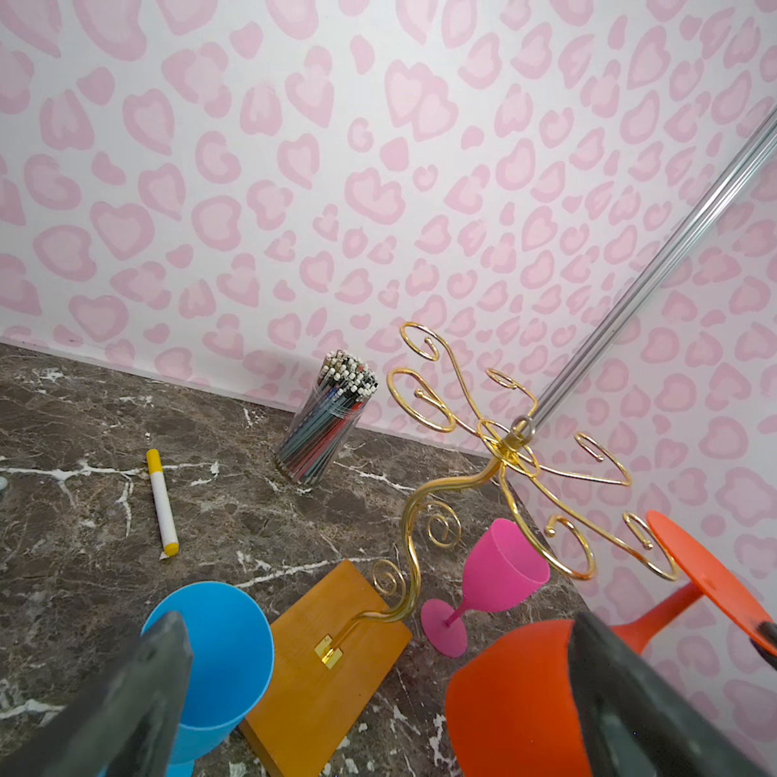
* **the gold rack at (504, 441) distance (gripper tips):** 0.255 m
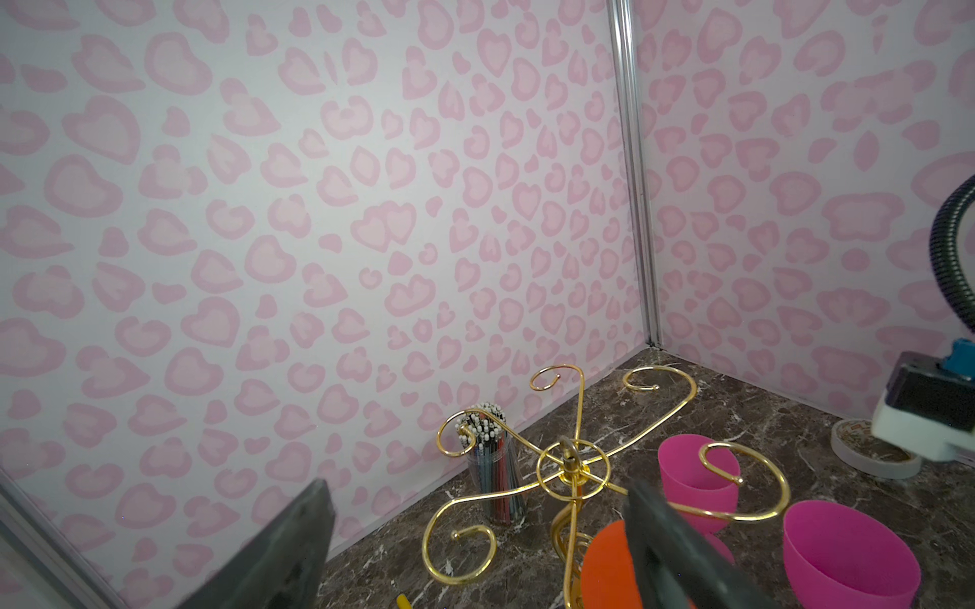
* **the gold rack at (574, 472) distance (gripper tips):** 0.202 m
